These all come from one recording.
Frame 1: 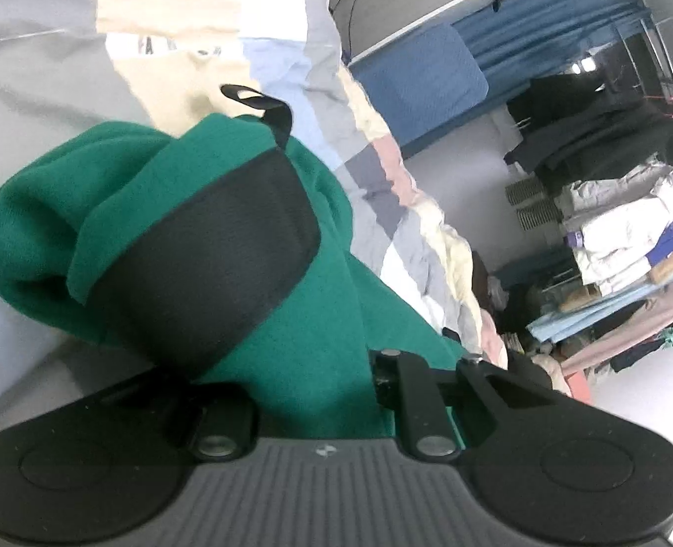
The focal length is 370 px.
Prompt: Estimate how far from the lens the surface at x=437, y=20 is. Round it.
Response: about 4 feet

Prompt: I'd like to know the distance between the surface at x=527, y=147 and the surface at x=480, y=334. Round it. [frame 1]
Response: about 3 feet

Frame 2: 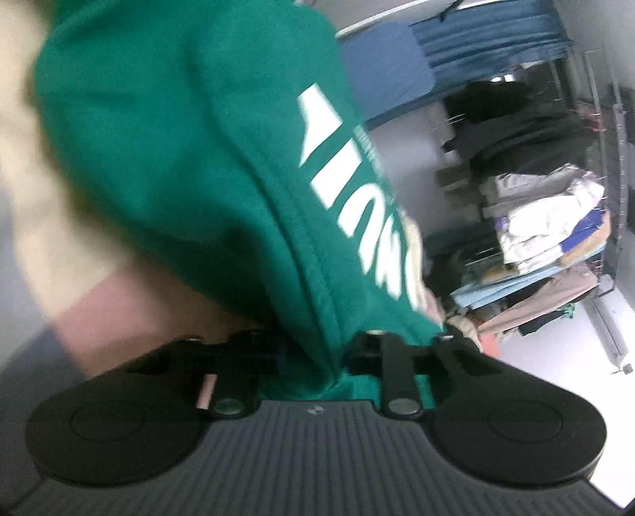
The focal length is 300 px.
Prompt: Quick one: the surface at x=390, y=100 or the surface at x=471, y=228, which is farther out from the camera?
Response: the surface at x=471, y=228

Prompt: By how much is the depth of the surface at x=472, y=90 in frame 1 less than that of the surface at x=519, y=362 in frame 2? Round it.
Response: 2 feet

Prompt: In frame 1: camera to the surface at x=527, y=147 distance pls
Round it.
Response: about 5 feet

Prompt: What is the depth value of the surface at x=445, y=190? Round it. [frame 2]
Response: about 7 feet

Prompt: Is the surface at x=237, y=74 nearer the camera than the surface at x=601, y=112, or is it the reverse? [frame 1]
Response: the surface at x=237, y=74

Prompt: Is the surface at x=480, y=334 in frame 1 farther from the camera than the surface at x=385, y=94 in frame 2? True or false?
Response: false

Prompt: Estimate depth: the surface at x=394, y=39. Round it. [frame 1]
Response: about 4 feet

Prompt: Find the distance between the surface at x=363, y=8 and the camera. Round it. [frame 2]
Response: about 3 feet

